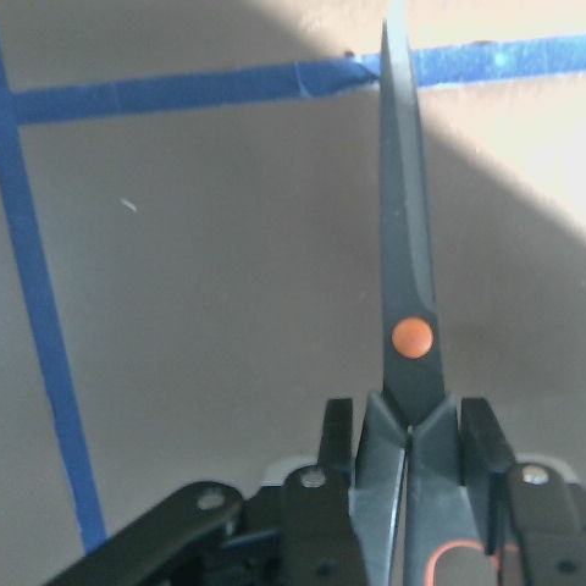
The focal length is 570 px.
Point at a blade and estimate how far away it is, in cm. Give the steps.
Location: (412, 379)
Edges: (407, 38), (414, 425)
Size in pixels = sqrt((414 - 407)**2 + (425 - 38)**2) = 387 px
Real size ~ 9.9 cm
Distance = focal length * real size / size in pixels = 570 * 9.9 / 387 = 14.6 cm
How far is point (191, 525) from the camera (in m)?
0.095
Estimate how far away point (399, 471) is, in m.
0.138
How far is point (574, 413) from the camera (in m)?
0.188
